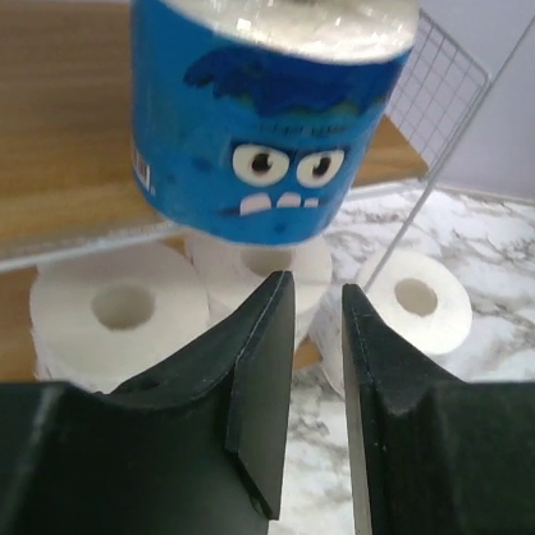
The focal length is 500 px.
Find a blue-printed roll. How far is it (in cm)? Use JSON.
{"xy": [268, 88], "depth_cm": 16.9}
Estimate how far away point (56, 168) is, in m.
0.23
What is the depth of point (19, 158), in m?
0.22
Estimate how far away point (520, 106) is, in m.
0.67
